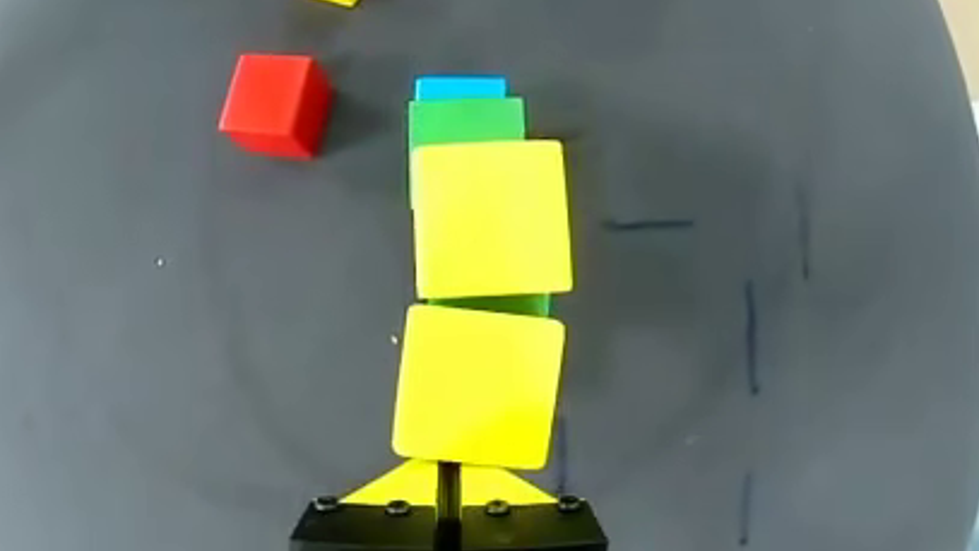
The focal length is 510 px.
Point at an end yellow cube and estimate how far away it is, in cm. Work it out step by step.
Pixel: (477, 388)
Opposite edges: (398, 378), (558, 397)
Size in pixels = sqrt((558 - 398)^2 + (397 - 378)^2) = 161 px
True size ≈ 3.0 cm
Depth = focal length * true size / size in pixels = 510 * 3.0 / 161 = 9.5 cm
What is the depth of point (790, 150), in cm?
18.5
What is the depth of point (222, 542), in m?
0.177
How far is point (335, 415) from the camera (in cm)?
18.0
